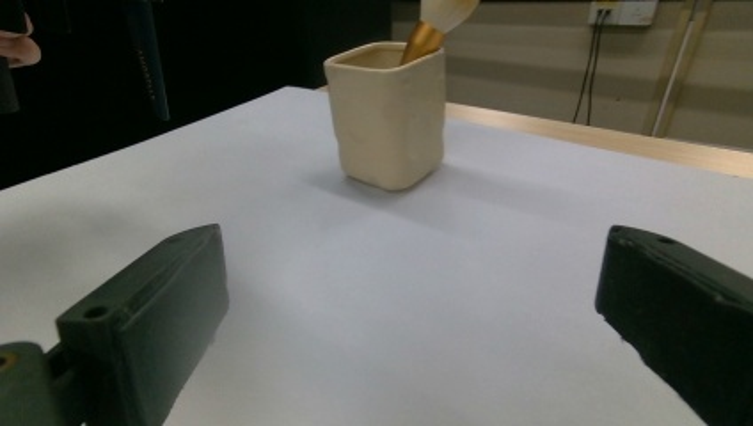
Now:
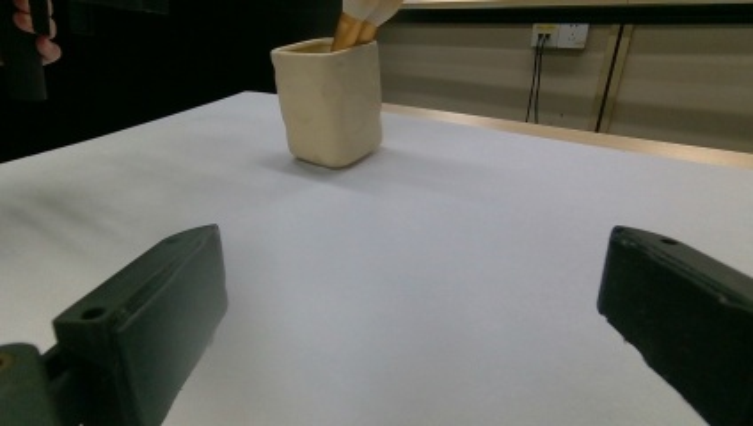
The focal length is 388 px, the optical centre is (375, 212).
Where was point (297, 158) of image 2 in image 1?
[349, 177]
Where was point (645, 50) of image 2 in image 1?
[726, 25]
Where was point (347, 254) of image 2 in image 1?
[417, 313]
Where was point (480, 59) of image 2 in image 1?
[529, 38]
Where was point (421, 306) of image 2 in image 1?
[513, 395]
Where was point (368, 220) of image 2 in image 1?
[437, 265]
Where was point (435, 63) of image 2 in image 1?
[480, 42]
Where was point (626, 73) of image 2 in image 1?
[698, 53]
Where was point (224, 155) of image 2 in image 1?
[271, 169]
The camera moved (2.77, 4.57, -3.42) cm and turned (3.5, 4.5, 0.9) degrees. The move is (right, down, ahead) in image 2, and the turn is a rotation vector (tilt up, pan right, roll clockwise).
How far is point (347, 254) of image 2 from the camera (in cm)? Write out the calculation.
Match in image 1: (417, 313)
Lens distortion: small
Corrected for the turn = (417, 313) rotated by (-3.5, -4.5, -0.9) degrees = (389, 338)
Disparity in y = 338 − 254 = 84 px
Pixels from centre = 338 − 212 = 126 px
Depth = (focal length × move down − pixels from centre × move ahead) ÷ disparity = (388 × 4.57 − 126 × (-3.42)) ÷ 84 = (1773.16 − (-430.92)) ÷ 84 = 2204.08 ÷ 84 = 26.2 cm
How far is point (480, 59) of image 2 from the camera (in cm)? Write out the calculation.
Match in image 1: (529, 38)
Lens distortion: small
Corrected for the turn = (529, 38) rotated by (-3.5, -4.5, -0.9) degrees = (489, 68)
Disparity in x = 489 − 480 = 9 px, too small to triangulate
Depth by eye ≈ 146.7 cm
